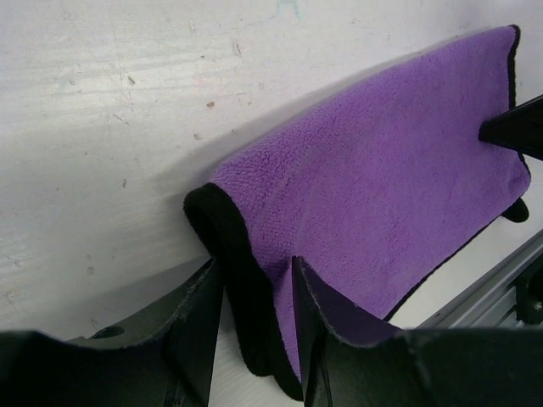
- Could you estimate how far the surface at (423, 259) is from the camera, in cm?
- 23.3 cm.
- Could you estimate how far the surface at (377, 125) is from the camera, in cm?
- 18.9 cm.
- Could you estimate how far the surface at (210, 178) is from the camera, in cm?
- 14.3 cm.
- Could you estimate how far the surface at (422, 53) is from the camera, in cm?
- 21.7 cm.
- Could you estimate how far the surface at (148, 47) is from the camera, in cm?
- 13.0 cm.
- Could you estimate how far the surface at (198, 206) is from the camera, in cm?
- 13.5 cm.
